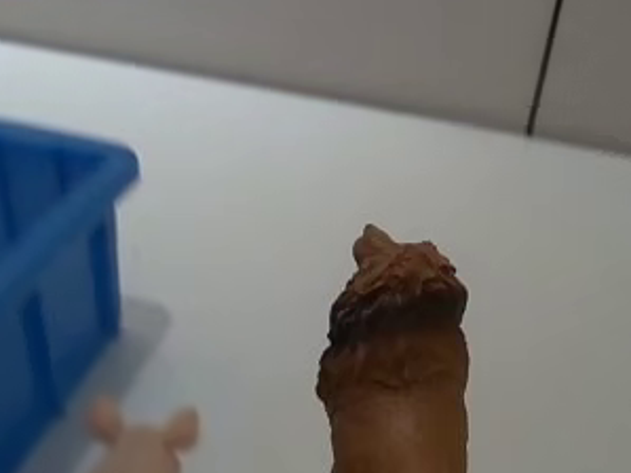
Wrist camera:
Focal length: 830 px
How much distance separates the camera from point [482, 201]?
Approx. 45.6 centimetres
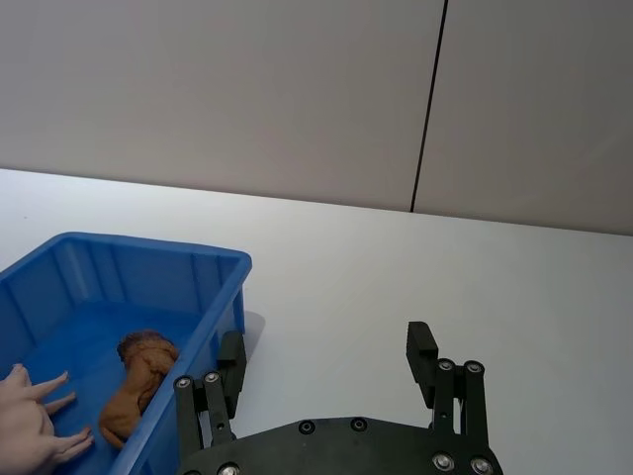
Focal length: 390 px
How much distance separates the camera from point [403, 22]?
Approx. 44.8 centimetres
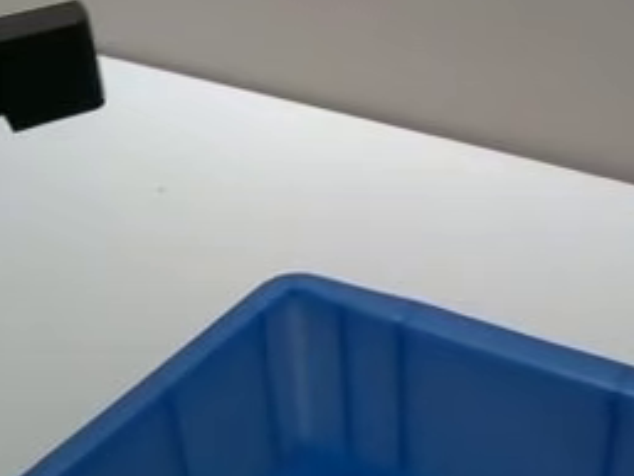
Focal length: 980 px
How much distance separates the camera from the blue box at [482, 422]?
Approx. 31.4 centimetres
